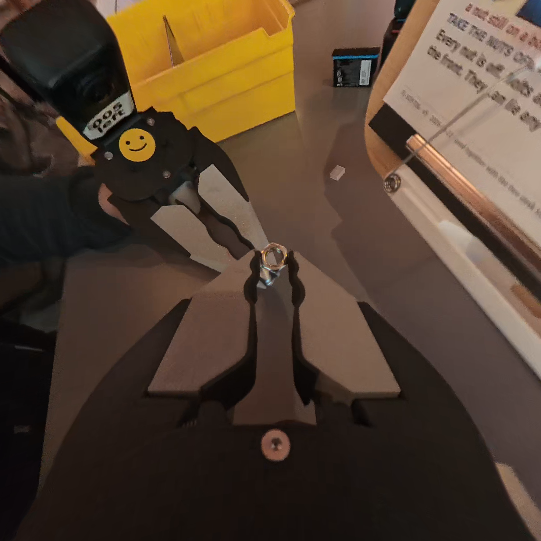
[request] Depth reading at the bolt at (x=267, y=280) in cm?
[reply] 20.8 cm
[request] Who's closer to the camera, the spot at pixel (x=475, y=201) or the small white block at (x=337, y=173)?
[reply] The spot at pixel (x=475, y=201)
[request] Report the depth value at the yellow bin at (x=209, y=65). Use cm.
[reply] 27.1 cm
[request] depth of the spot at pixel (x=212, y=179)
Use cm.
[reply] 19.4 cm
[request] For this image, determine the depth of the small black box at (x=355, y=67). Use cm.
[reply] 32.0 cm
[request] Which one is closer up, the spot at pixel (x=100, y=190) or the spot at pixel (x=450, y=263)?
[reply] The spot at pixel (x=450, y=263)
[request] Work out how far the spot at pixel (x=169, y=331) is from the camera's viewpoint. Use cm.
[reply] 8.1 cm
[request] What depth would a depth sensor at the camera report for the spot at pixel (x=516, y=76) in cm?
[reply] 11.5 cm
